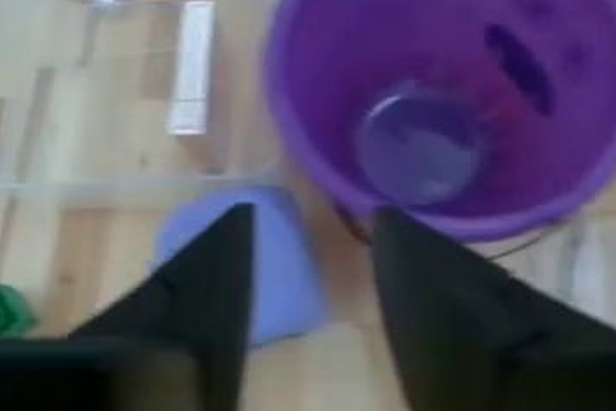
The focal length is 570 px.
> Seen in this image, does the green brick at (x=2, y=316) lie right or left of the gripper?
left
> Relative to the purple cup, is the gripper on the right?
No
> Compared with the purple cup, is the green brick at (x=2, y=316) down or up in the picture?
down
